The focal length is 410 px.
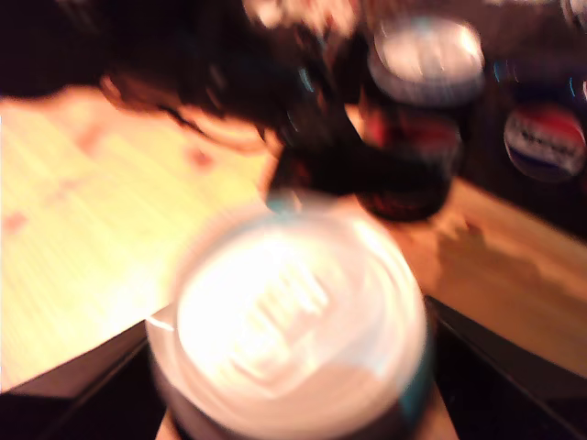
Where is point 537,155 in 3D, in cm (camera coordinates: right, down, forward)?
(19.1, -5.4, 33.4)

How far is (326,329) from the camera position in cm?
8.3

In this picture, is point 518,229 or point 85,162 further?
point 85,162

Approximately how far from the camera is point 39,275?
1.296ft

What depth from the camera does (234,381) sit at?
7.8 cm

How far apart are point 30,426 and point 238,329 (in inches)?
1.46

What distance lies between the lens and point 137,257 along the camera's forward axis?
0.396 metres

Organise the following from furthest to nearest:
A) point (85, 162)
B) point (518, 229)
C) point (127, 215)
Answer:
point (85, 162), point (127, 215), point (518, 229)

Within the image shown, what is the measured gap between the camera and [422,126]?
217 mm

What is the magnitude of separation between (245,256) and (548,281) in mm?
316

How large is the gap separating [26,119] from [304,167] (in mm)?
554

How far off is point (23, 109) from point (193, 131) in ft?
0.949

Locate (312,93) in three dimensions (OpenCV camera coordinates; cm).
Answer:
(0.7, -7.2, 23.2)

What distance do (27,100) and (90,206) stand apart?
26.9 centimetres

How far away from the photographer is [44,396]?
69 mm

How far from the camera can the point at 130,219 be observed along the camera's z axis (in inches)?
16.93

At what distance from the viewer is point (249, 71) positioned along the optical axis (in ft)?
0.751

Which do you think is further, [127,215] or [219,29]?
[127,215]

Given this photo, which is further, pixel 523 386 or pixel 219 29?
pixel 219 29

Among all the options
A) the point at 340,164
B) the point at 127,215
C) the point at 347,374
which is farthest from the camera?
the point at 127,215

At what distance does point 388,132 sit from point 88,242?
12.89 inches

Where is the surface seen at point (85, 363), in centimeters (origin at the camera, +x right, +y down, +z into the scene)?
(-4.6, 3.0, 8.9)

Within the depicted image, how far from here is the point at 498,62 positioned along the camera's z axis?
32.6 cm
